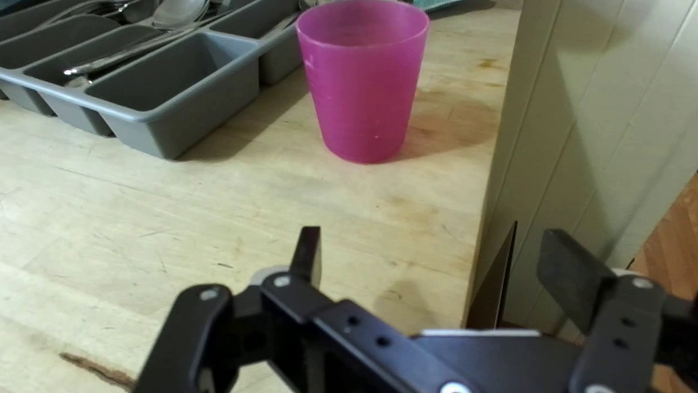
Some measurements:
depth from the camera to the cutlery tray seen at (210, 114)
28.9 cm.
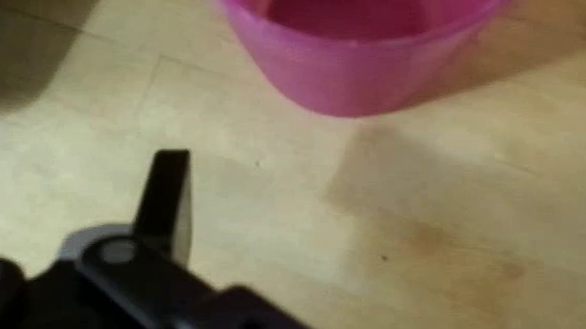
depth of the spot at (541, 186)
21.6 cm.
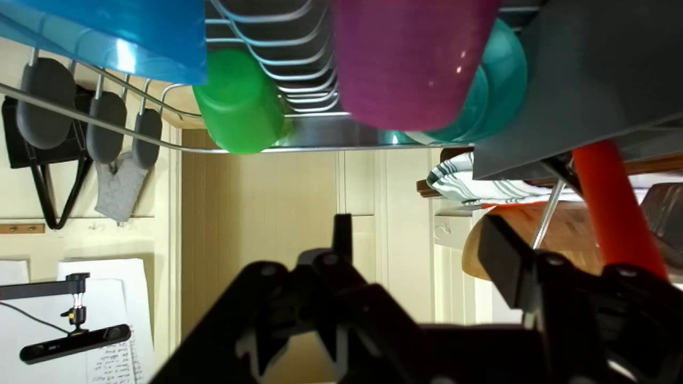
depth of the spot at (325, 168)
296.3 cm.
